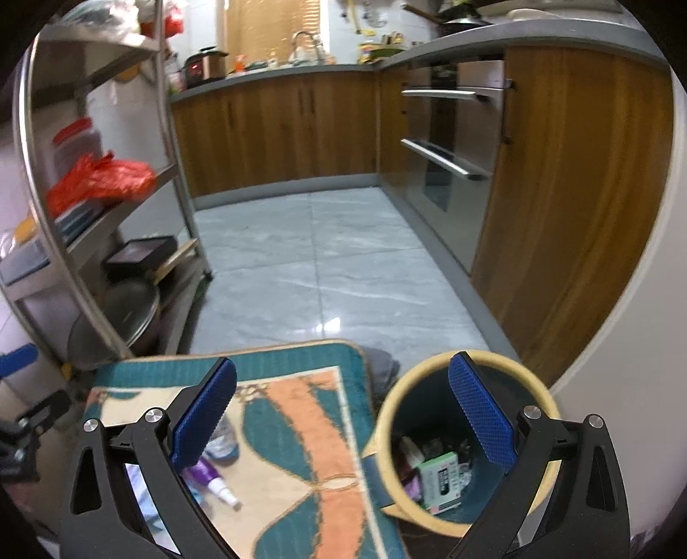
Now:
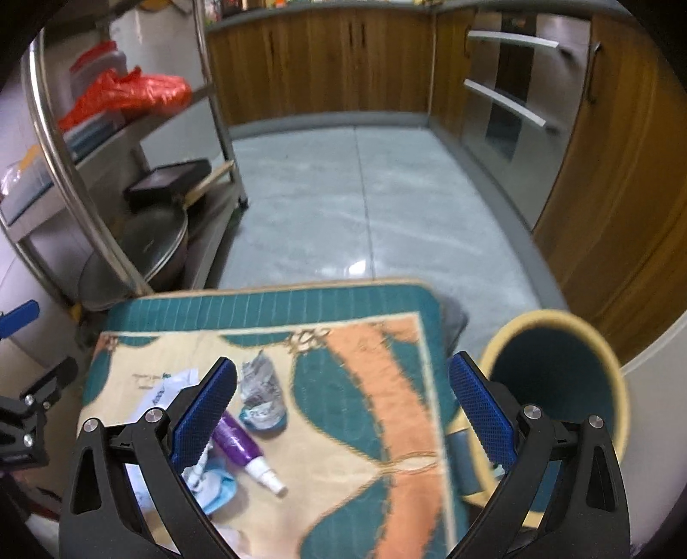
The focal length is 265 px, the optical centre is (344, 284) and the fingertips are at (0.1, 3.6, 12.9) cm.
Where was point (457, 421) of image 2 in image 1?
[368, 448]
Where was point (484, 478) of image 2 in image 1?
[393, 493]
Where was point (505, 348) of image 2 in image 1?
[413, 388]
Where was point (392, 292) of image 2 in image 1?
[317, 351]
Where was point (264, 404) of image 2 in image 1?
[218, 438]
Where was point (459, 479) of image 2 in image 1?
[376, 495]
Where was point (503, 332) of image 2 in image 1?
[411, 374]
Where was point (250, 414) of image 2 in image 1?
[210, 446]
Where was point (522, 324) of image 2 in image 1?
[430, 366]
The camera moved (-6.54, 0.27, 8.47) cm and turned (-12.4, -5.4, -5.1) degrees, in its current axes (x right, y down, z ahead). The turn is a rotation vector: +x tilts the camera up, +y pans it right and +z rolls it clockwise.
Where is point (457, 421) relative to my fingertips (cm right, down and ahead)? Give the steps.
Match in image 1: (368, 448)
Lens distortion: too large to triangulate
Estimated depth: about 20.4 cm
Right of the camera: about 10.4 cm
Down from the camera: about 12.5 cm
From the fingertips = (right, down, depth) - fingertips = (10.4, 12.5, 20.4) - (0.1, 3.6, 12.9) = (10.3, 8.9, 7.5) cm
If I closed now, would that point be between the fingertips? no
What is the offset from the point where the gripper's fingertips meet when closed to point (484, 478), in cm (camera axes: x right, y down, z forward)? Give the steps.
Match in image 1: (393, 493)
Lens distortion: too large to triangulate
Estimated depth: about 15.8 cm
Right of the camera: about 12.1 cm
Down from the camera: about 16.7 cm
From the fingertips = (right, down, depth) - fingertips = (12.1, 16.7, 15.8) - (0.1, 3.6, 12.9) = (12.0, 13.1, 2.9) cm
If I closed now, would that point be between the fingertips? no
